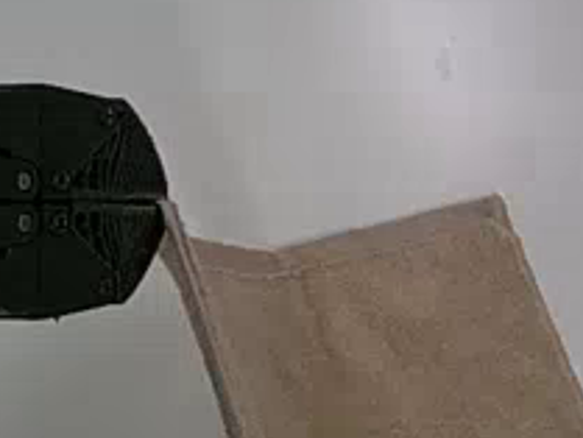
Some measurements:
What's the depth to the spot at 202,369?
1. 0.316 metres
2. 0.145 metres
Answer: 1
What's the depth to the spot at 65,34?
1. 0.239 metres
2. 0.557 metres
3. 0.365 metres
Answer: 3
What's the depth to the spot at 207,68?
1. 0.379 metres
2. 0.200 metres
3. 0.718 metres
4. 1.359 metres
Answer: 1
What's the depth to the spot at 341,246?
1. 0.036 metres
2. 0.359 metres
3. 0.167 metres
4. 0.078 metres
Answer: 2
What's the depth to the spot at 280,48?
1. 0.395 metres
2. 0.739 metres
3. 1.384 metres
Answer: 1
